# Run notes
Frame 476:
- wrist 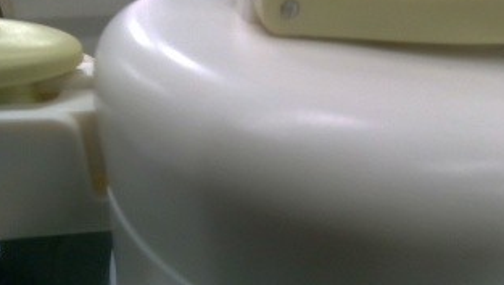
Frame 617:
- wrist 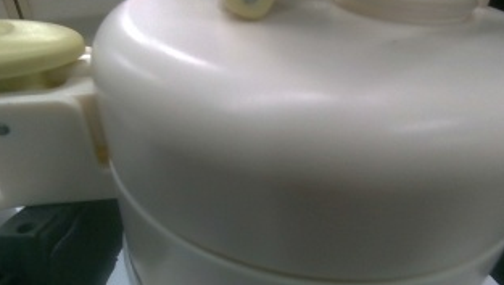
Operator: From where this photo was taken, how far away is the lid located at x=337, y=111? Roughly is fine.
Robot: 4cm
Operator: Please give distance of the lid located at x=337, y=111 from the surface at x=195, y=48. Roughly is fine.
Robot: 2cm
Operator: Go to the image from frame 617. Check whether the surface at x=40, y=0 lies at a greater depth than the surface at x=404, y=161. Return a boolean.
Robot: true
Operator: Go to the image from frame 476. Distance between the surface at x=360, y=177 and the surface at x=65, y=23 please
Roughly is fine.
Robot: 141cm
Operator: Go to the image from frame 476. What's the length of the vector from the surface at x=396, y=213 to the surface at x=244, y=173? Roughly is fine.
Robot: 2cm
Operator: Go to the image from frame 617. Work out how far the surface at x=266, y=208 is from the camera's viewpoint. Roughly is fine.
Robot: 4cm
